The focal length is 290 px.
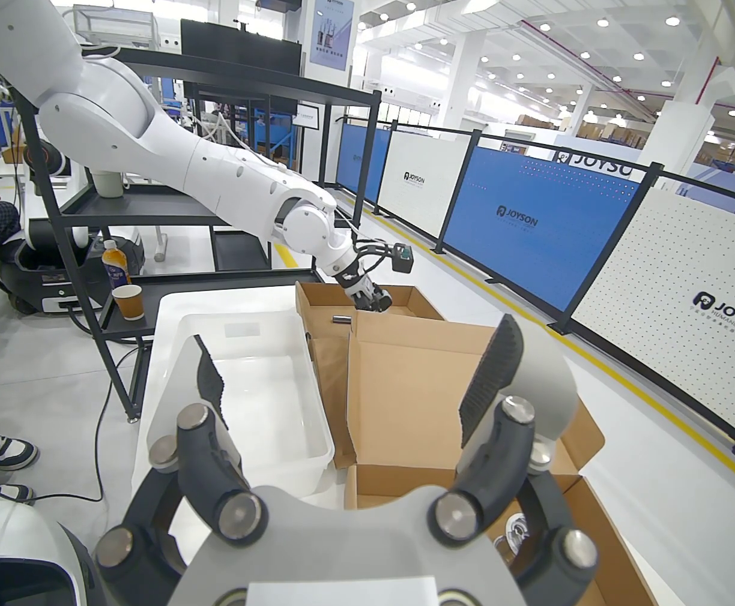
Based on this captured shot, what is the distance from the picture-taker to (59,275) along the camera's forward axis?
1.389 m

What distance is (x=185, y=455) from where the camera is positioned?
6.7 centimetres

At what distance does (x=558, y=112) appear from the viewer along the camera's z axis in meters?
5.063

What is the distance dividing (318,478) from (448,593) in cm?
33.2

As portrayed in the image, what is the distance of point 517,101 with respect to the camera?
4.971 metres

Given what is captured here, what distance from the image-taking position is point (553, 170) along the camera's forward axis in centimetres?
198.1

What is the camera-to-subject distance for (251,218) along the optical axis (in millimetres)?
428

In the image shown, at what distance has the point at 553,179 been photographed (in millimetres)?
1992

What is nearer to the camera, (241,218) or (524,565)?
(524,565)

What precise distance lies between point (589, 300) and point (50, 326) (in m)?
3.152

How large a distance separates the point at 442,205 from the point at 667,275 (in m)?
1.844

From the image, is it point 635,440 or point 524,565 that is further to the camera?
point 635,440

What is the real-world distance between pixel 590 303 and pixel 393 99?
186.00 inches

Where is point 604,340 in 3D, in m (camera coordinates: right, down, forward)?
(1.527, 0.250, 1.827)

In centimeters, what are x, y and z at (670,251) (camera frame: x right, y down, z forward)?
(163.0, -27.5, 147.0)

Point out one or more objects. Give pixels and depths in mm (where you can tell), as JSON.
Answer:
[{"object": "black shelf rack", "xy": [165, 192]}, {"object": "bin", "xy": [256, 374], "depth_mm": 481}]

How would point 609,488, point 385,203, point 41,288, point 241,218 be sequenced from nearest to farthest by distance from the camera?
point 241,218
point 609,488
point 41,288
point 385,203

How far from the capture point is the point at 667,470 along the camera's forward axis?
43.50 inches
